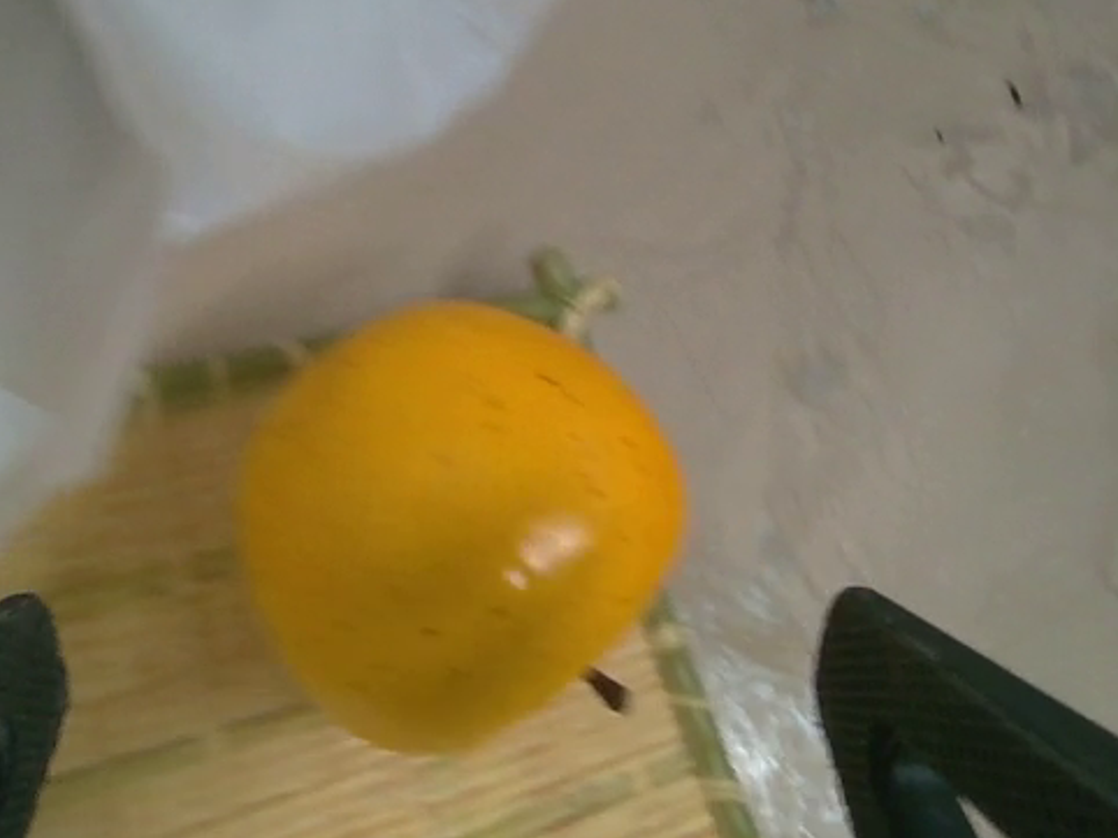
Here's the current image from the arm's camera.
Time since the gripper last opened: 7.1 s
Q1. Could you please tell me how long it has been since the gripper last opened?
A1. It has been 7.1 s since the gripper last opened.

Q2. Is the yellow-orange fruit at pixel <460, 516> small enough across to fit a 1 inch opening? (yes/no)
A2. No.

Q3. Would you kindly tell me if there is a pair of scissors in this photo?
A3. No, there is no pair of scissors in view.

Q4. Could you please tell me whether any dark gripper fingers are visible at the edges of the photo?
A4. Yes, dark gripper fingers are visible at the lower left and lower right edges.

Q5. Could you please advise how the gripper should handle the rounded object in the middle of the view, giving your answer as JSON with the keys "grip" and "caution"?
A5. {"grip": "Close the fingers gently around opposite sides of the object", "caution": "Use light force, since its smooth surface may slip or bruise"}

